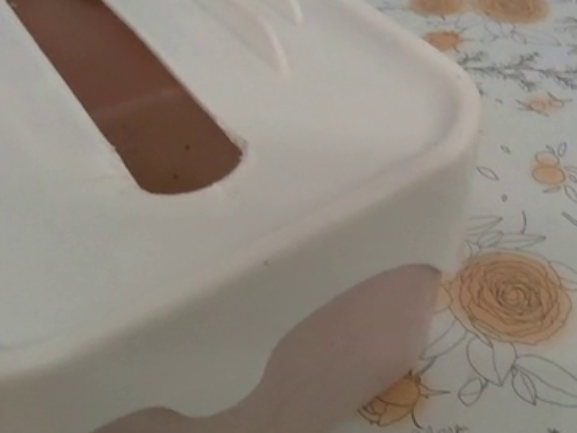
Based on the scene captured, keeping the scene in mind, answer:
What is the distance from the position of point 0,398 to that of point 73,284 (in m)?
0.021

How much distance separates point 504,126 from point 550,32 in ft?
0.286

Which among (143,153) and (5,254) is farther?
(143,153)

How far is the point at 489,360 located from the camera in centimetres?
18.8

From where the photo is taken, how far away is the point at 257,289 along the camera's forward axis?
110 mm

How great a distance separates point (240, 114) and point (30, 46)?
6.3 centimetres

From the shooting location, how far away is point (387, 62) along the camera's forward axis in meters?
0.148

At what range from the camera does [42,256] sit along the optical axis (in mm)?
113

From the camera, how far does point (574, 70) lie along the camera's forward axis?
29.5 cm

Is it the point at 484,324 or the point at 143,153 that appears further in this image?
the point at 484,324

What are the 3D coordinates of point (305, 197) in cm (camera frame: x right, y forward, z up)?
(0.3, 12.1, 0.4)

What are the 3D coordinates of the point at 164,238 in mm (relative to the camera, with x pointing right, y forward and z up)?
(-22, 115, -4)

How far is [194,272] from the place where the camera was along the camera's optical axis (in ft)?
0.353

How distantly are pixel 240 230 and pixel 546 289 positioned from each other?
13.3cm

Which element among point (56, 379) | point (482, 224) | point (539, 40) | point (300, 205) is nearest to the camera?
point (56, 379)

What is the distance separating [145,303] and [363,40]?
0.289 feet

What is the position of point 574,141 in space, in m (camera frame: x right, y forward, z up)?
(0.122, 0.258, 0.032)

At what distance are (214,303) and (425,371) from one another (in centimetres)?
10.4

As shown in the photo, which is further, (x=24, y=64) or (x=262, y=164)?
(x=24, y=64)

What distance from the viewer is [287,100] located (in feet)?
0.470

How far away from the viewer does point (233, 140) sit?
13.8cm

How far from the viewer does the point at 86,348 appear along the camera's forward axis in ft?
0.317

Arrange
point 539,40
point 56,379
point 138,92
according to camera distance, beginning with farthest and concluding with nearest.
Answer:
1. point 539,40
2. point 138,92
3. point 56,379
